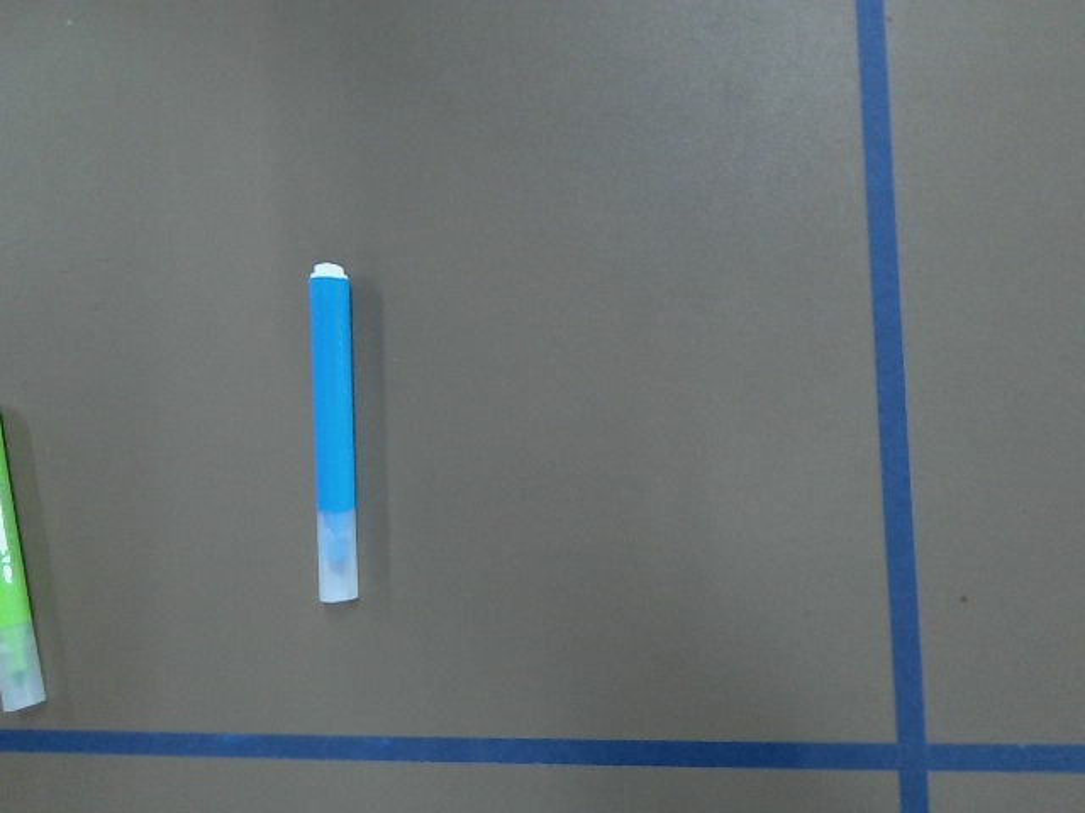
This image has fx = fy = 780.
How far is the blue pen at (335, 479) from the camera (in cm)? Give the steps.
Actual size ≈ 13.5 cm
Endpoints: (329, 263), (339, 600)
Apparent size = √((339 − 329)² + (600 − 263)²) = 337 px
Depth = focal length × actual size / apparent size = 780 × 13.5 / 337 = 31.2 cm
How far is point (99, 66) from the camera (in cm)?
34.6
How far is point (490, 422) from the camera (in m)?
0.314
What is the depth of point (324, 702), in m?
0.321
